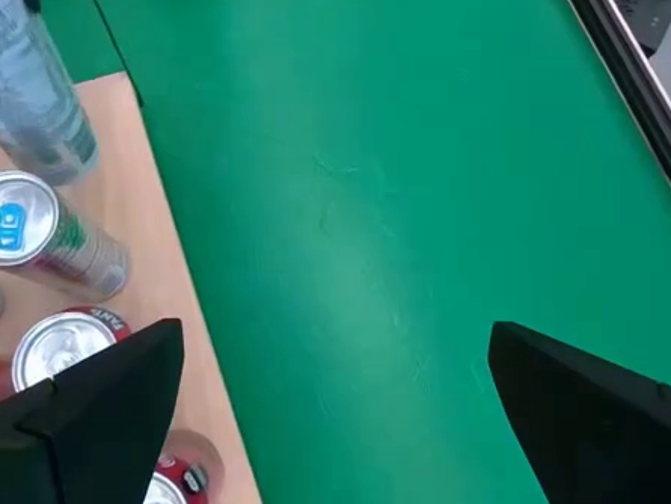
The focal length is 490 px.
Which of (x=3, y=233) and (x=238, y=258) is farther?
(x=238, y=258)

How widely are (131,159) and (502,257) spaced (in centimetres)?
33.8

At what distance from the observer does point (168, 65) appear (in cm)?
47.5

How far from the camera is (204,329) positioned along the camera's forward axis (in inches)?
14.44

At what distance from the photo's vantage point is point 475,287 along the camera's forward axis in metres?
0.449

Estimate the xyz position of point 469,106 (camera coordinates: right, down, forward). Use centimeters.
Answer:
(13.1, -14.4, 50.0)

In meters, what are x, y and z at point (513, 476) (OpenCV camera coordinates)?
(0.144, 0.183, 0.409)

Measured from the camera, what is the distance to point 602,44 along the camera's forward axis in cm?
53.3

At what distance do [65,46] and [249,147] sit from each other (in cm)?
21.8

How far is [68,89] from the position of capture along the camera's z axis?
28.0 cm

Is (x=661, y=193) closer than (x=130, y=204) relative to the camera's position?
No

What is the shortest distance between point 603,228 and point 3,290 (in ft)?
1.718

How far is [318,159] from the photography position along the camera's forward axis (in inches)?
18.32

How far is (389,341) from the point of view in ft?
1.399

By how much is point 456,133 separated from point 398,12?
0.486ft

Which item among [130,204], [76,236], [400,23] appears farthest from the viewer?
[400,23]

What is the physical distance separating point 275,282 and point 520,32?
37.0 centimetres

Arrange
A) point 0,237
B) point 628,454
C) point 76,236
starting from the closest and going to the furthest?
point 628,454
point 0,237
point 76,236

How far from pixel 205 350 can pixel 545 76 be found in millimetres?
430

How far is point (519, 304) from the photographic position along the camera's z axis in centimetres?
45.0

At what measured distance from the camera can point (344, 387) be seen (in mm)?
412

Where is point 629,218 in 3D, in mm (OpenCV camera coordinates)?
(275, -32, 487)

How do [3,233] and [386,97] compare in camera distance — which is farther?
[386,97]
